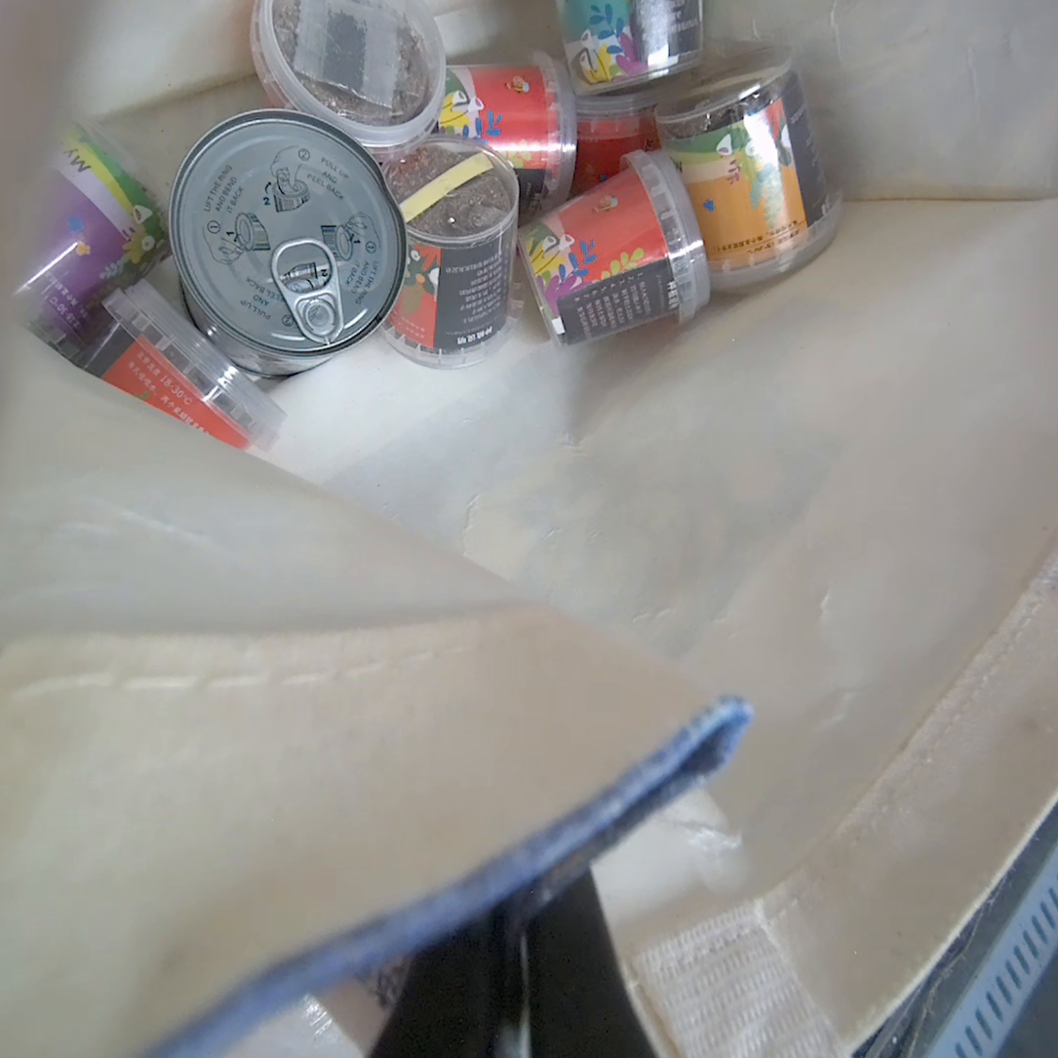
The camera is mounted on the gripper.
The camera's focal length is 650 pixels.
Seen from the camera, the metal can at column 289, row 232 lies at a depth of 20.9 cm.
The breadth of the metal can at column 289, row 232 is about 7.3 cm.
